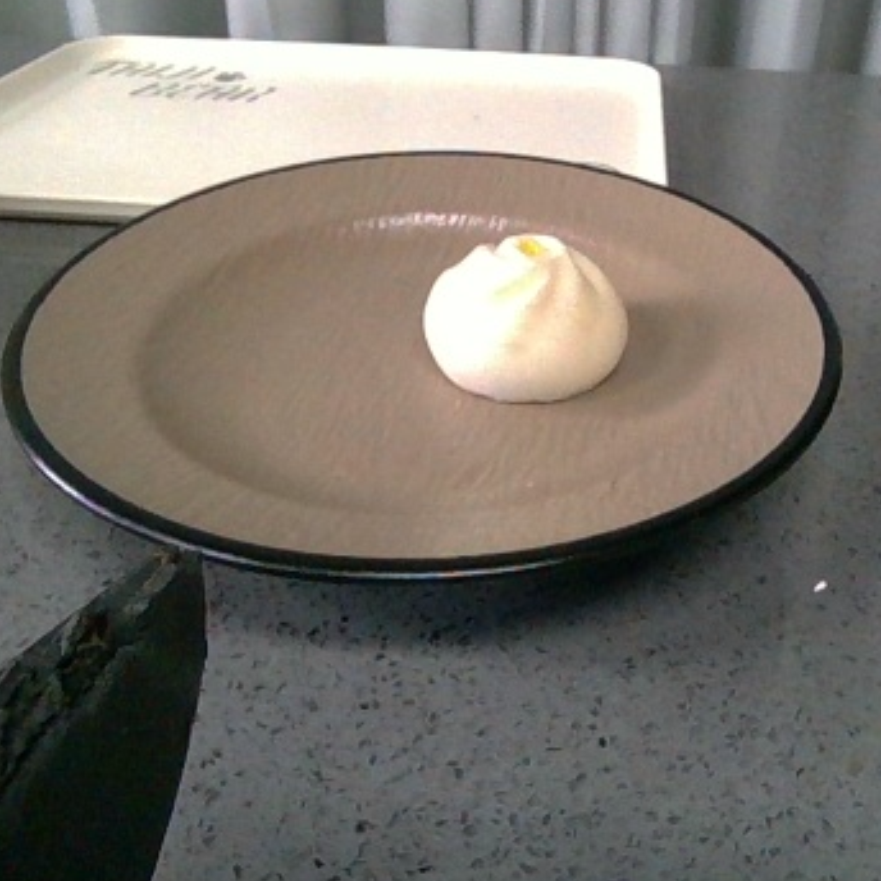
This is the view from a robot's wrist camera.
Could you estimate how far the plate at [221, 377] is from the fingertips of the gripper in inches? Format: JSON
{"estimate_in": 8.4}
